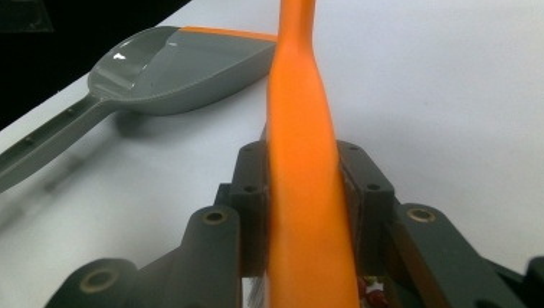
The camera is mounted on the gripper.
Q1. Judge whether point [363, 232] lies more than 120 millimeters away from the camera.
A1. no

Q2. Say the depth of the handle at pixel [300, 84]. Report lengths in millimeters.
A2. 105 millimeters

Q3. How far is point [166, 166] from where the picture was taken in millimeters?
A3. 214 millimeters

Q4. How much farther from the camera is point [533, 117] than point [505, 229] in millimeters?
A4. 30 millimeters

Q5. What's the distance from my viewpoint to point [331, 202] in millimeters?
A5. 82 millimeters

